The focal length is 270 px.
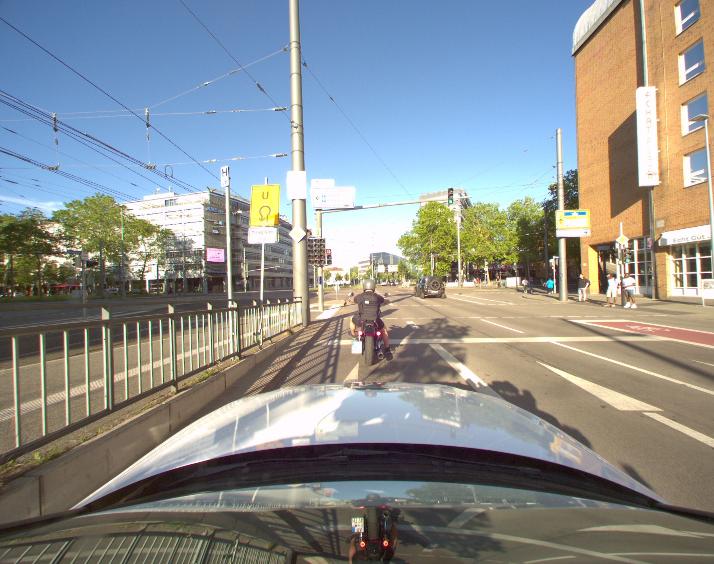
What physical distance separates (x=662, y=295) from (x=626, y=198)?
6.54 metres

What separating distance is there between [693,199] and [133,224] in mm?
71522

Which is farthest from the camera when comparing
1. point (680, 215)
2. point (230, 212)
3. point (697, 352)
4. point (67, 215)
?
point (67, 215)

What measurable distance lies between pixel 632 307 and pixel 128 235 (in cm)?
6702

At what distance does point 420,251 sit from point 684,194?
52.6 metres

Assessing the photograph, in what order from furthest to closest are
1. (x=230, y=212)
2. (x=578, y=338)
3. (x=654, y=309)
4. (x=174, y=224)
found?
(x=174, y=224), (x=654, y=309), (x=578, y=338), (x=230, y=212)

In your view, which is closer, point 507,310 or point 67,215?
point 507,310

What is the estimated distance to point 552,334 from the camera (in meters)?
7.41

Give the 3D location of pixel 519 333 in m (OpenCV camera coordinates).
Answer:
(4.43, 1.49, 7.53)

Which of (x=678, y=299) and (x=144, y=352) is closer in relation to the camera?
(x=144, y=352)

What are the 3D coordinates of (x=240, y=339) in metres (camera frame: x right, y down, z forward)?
(-2.03, 0.97, 4.47)

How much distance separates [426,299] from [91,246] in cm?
6024

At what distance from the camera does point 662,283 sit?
51.6ft

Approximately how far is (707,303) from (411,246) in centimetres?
5264

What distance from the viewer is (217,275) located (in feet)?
221

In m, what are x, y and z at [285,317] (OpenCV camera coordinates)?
(-1.95, 0.94, 6.81)

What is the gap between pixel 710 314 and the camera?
34.7ft

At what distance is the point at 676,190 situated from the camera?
14882 mm

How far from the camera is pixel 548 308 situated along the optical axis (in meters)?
14.0

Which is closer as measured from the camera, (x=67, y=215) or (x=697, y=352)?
(x=697, y=352)

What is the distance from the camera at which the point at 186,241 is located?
66007 millimetres

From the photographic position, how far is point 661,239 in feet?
50.2

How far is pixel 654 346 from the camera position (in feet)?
19.7
